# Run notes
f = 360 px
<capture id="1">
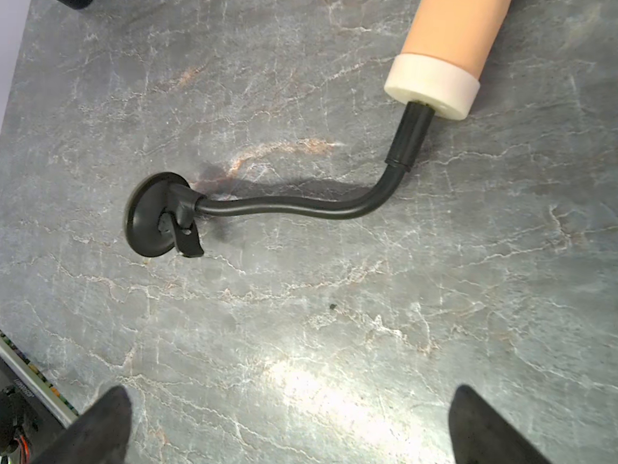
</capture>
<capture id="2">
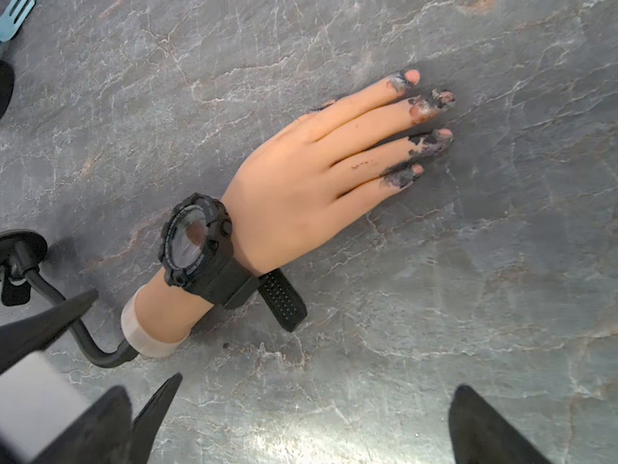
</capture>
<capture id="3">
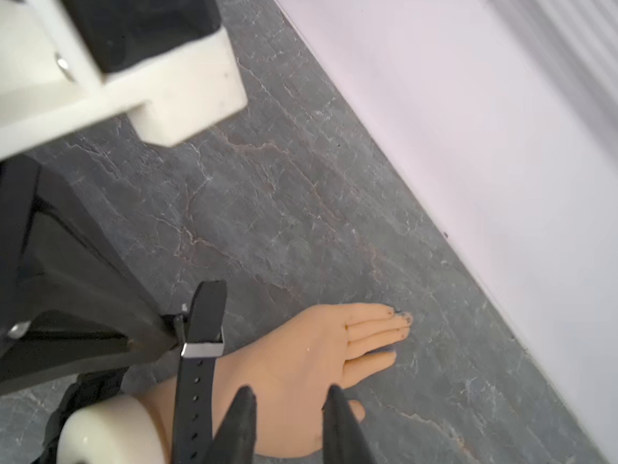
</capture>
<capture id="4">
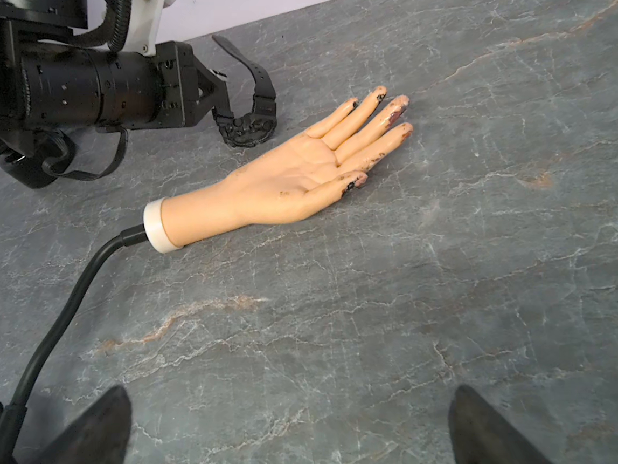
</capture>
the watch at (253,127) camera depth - 14.9 inches
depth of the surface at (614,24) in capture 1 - 7.4 inches
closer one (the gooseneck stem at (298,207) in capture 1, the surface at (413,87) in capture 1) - the surface at (413,87) in capture 1
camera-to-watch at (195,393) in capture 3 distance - 5.7 inches
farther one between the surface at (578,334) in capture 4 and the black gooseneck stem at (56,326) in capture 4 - the black gooseneck stem at (56,326) in capture 4
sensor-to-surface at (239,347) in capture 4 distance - 11.3 inches
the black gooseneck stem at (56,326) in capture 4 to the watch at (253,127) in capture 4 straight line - 10.0 inches
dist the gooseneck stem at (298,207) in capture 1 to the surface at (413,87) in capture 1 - 4.0 inches
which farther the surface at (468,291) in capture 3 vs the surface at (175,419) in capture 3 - the surface at (468,291) in capture 3
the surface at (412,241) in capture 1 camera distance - 9.0 inches
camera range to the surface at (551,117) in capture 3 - 13.4 inches
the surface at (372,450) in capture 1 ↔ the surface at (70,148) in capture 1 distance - 17.3 inches
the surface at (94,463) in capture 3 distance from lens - 5.0 inches
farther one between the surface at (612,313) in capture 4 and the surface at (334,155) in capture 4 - the surface at (334,155) in capture 4
